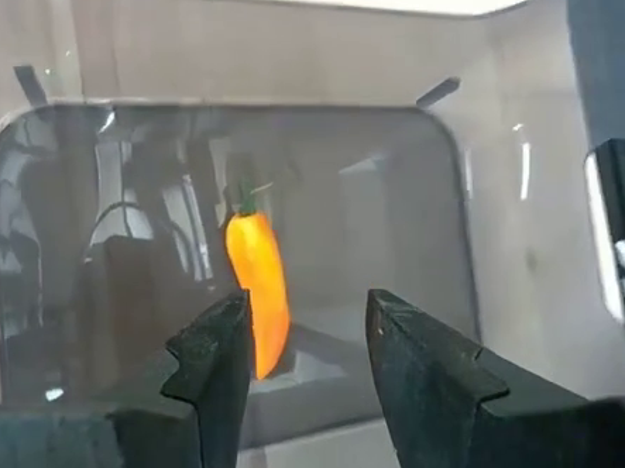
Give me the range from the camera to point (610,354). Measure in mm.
About 221mm.
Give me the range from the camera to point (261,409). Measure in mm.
About 157mm.
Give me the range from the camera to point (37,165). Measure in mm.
About 137mm.
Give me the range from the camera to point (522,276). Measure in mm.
About 207mm.
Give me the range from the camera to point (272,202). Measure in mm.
About 166mm.
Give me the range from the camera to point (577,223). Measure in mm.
About 224mm.
